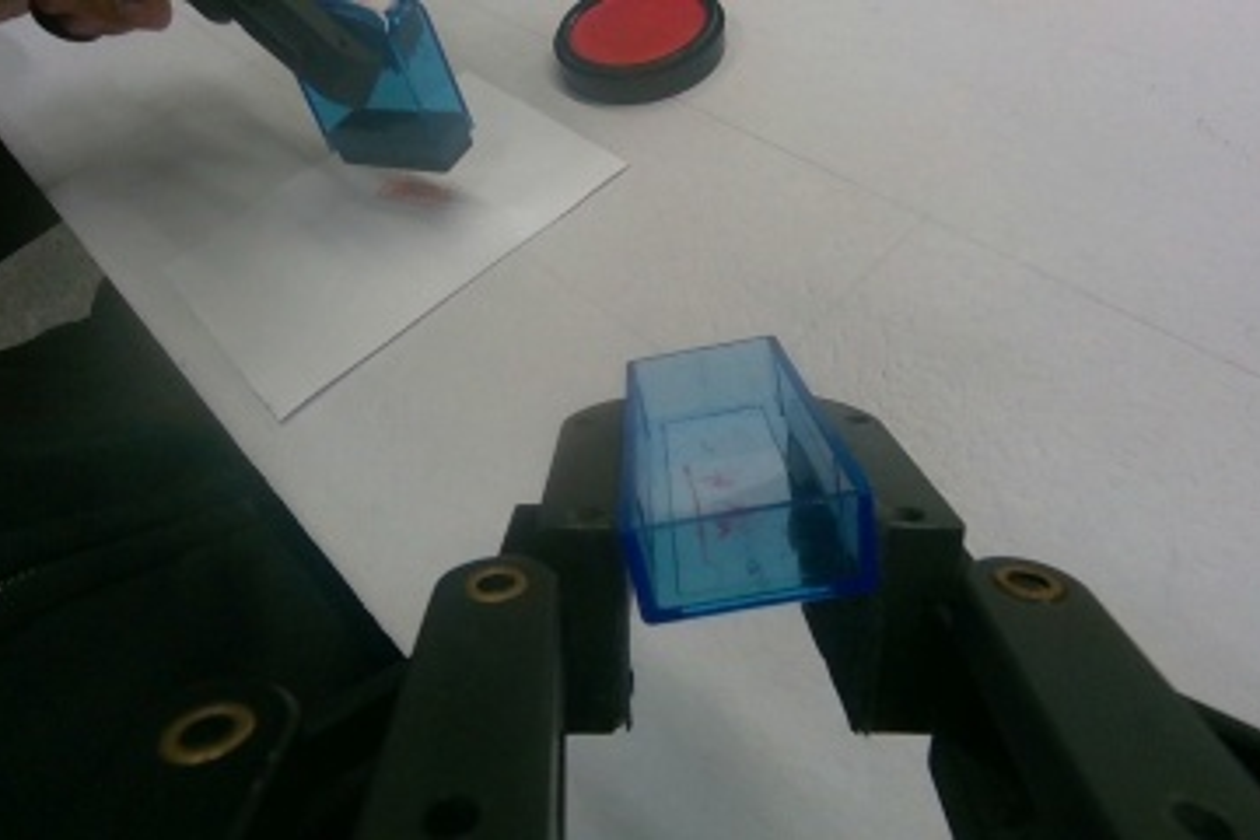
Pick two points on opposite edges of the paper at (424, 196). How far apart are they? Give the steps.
Actual size ≈ 14.4 cm
Edge pixels: (222, 344), (536, 115)
Apparent size = √((536 − 222)² + (344 − 115)²) = 389 px
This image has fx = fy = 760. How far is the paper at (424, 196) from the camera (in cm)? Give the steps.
Depth = focal length × actual size ÷ apparent size = 760 × 14.4 ÷ 389 = 28.1 cm
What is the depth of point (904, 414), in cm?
20.5
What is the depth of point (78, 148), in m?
0.339
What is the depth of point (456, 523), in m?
0.208
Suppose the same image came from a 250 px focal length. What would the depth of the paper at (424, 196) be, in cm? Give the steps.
Depth = focal length × actual size ÷ apparent size = 250 × 14.4 ÷ 389 = 9.3 cm
